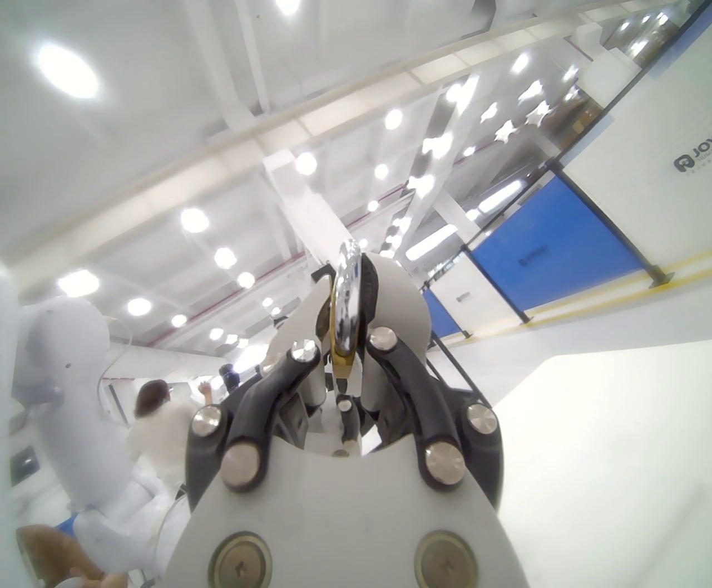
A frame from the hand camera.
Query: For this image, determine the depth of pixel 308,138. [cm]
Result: 406 cm
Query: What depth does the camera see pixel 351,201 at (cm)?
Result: 627 cm
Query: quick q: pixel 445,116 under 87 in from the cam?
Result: No
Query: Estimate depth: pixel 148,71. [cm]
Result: 288 cm
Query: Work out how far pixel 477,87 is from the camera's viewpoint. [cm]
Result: 488 cm
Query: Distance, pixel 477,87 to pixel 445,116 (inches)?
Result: 31 in
